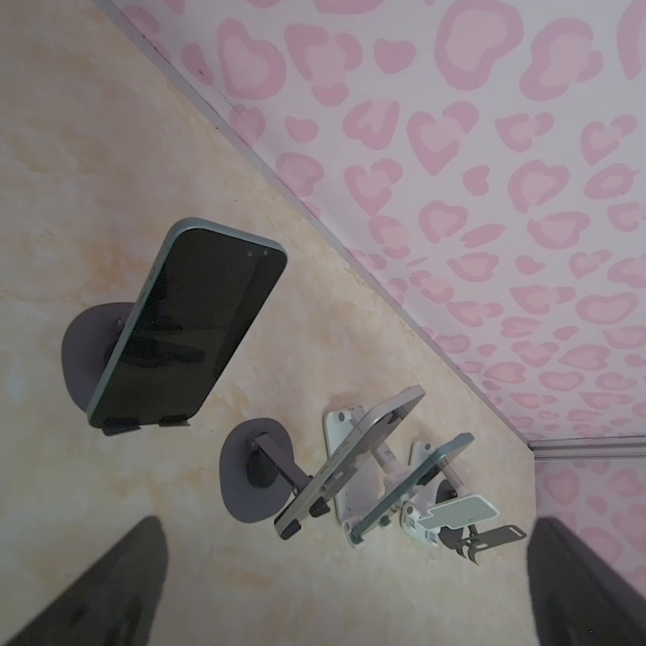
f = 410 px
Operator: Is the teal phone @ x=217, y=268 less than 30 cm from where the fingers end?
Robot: Yes
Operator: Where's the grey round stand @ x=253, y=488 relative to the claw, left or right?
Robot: Left
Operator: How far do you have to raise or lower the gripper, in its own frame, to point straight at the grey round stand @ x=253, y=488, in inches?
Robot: Down: 8.4 in
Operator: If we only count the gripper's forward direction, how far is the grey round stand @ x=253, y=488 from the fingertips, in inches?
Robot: About 7.7 in
